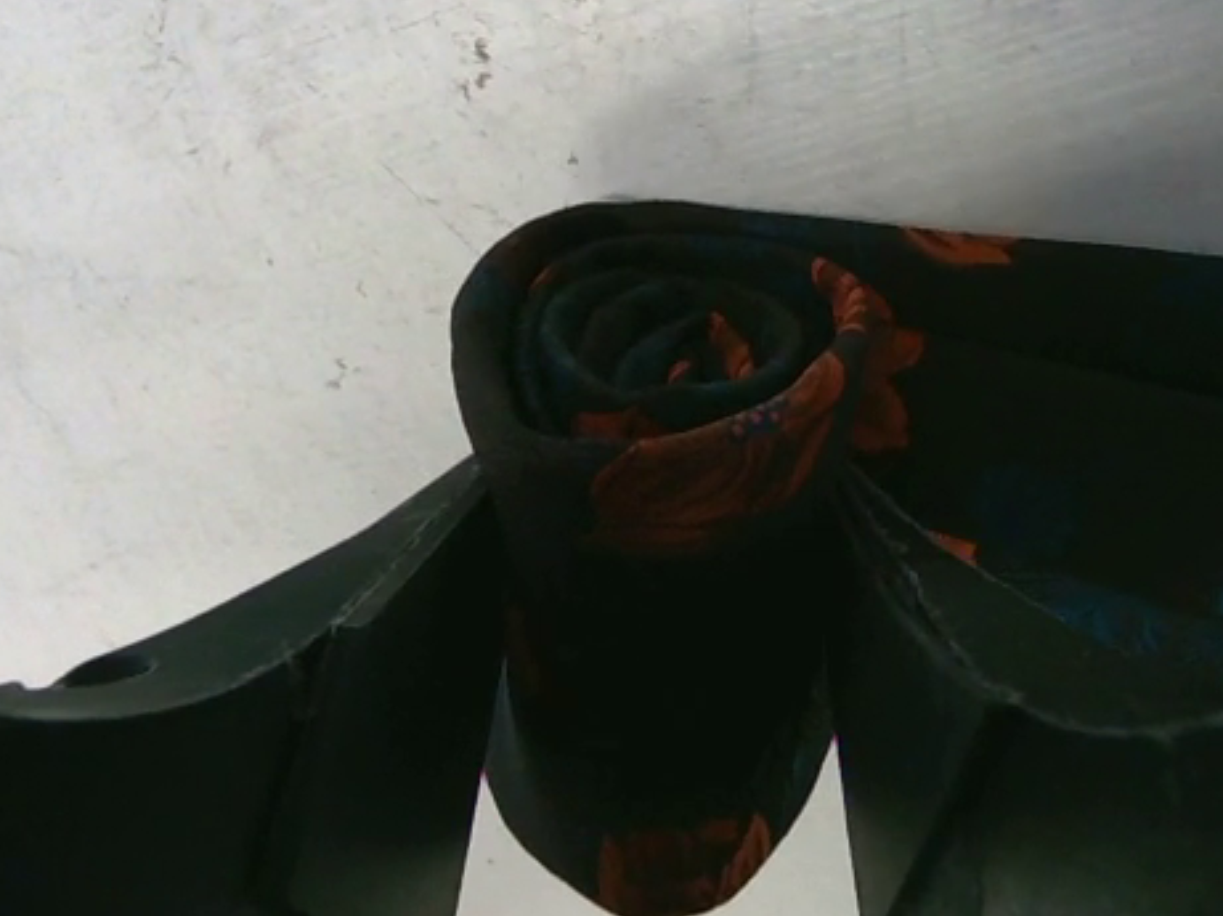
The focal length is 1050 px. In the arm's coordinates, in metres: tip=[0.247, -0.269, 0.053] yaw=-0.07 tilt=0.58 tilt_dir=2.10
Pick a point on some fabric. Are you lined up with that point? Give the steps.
Fabric: pixel (1158, 487)
Going straight down, the gripper lands at: (665, 479)
Gap right in the picture: about 0.066 m
Gap up in the picture: about -0.001 m
Picture right, in the arm's axes = (cos(yaw), sin(yaw)) = (cos(-0.07), sin(-0.07)) = (0.998, -0.070)
Picture up, in the arm's axes = (-sin(yaw), cos(yaw)) = (0.070, 0.998)
Move = gap right * picture right + gap up * picture up = 0.066 * (0.998, -0.070) + (-0.001) * (0.070, 0.998) = (0.066, -0.006) m
Target = tip + move = (0.247, -0.269) + (0.066, -0.006) = (0.313, -0.275) m
Distance to move = sqrt(0.066^2 + (-0.006)^2) = 0.066 m
Lined up (within 0.02 m)? 0.066 >= 0.02, so no
